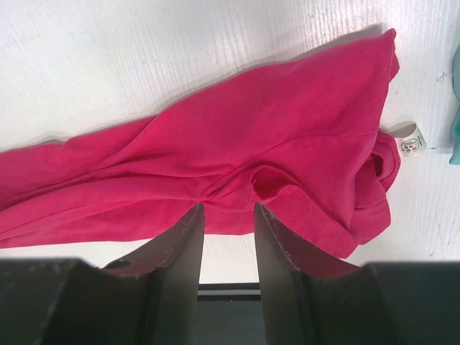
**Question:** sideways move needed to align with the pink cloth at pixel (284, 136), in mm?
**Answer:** 49 millimetres right.

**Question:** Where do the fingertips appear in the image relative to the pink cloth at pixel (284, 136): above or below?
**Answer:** Below.

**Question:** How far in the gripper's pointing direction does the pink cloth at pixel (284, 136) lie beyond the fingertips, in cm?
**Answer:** 10.2 centimetres.

